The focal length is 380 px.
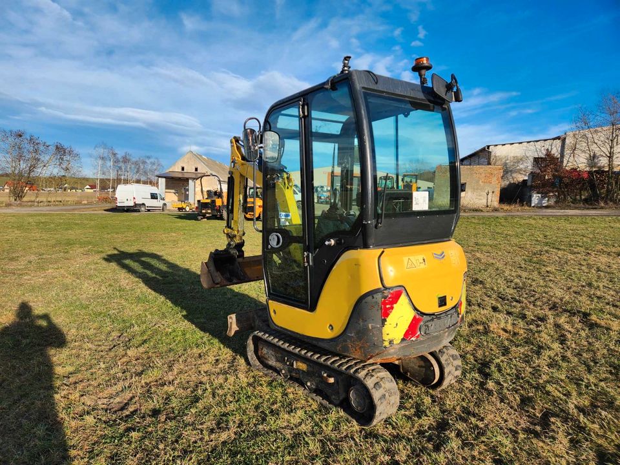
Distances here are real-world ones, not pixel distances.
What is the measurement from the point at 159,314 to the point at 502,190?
104 feet

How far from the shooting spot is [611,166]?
25891mm

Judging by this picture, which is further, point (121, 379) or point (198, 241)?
point (198, 241)

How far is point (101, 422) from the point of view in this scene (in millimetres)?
3219

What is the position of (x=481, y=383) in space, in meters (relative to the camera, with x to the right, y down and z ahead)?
(1.75, 1.54, 3.83)

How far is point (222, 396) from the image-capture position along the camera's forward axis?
142 inches

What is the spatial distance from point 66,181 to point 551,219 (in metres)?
49.4

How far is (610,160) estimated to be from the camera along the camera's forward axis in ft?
86.6

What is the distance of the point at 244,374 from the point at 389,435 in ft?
5.49

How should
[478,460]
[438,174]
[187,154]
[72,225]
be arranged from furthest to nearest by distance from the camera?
[187,154]
[72,225]
[438,174]
[478,460]

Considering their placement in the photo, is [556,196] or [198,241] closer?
[198,241]

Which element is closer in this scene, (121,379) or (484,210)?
(121,379)

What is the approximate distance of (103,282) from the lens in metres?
7.91

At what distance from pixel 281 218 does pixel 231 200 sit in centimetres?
200

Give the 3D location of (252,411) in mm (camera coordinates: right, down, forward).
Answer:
(-518, 1606, 3369)

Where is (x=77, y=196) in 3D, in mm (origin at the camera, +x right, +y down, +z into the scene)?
(-29619, -4655, 47969)

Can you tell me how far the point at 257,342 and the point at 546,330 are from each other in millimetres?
3920

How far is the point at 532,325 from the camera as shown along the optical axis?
5320 mm

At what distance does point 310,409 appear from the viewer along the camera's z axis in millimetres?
3387

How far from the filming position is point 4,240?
1323 cm

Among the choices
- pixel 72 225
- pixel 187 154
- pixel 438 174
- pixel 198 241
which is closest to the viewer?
pixel 438 174

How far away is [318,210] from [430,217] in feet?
3.19

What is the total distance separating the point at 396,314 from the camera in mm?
2889
